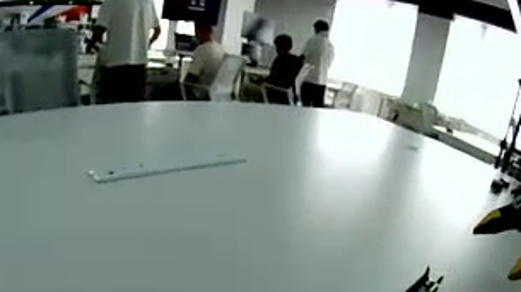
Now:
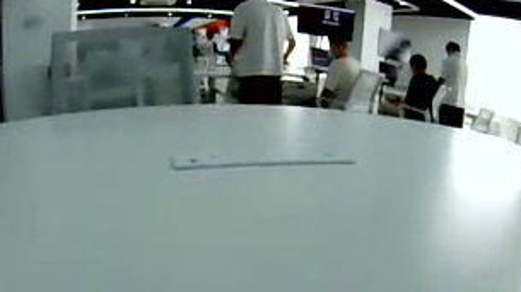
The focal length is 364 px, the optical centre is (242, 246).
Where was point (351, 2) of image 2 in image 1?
out of view
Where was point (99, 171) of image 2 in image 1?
[28, 190]
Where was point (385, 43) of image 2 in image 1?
[247, 24]
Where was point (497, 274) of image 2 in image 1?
[383, 248]
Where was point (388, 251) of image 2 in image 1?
[298, 240]
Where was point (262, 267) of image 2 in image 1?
[211, 266]
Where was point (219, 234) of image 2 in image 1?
[166, 242]
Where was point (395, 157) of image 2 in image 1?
[279, 151]
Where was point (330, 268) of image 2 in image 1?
[261, 260]
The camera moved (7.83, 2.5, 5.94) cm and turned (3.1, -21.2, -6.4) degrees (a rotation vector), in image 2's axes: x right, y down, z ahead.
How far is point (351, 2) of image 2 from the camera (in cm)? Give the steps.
Same point in image 1: out of view, so can't triangulate
Depth by eye ~ 543.0 cm
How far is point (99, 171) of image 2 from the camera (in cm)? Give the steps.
Same point in image 1: (28, 190)
Lens distortion: too large to triangulate
Depth by eye ~ 43.2 cm
